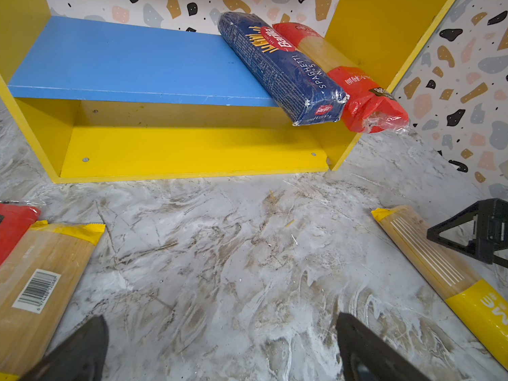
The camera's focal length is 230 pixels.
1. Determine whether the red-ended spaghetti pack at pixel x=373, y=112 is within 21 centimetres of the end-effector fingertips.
nope
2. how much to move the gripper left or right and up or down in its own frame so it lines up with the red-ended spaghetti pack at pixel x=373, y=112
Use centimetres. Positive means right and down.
(19.1, -5.4)
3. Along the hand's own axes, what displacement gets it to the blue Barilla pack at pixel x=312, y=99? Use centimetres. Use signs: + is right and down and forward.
(10.5, -6.8, 21.6)
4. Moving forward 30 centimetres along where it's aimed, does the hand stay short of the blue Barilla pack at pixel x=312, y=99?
nope
